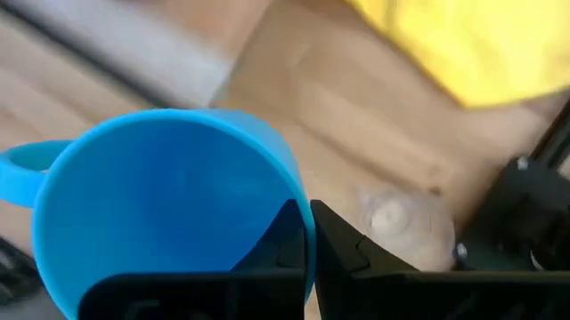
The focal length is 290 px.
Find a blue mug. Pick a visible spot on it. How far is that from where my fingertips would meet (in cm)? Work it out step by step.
Where the fingertips would meet: at (311, 211), depth ~ 10.9 cm
Blue mug: at (223, 182), depth ~ 14.5 cm
Ahead = object depth - fingertip depth = 14.5 - 10.9 = 3.6 cm
Right of the fingertips ~ -4.0 cm
Down from the fingertips ~ -0.9 cm
Distance = sqrt(ahead**2 + right**2 + down**2) = sqrt(3.6**2 + (-4.0)**2 + (-0.9)**2) = 5.5 cm
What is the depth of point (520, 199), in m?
0.264
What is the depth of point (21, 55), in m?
0.369
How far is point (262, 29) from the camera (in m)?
0.336
